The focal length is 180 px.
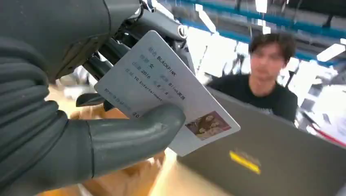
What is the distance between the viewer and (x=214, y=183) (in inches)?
18.23
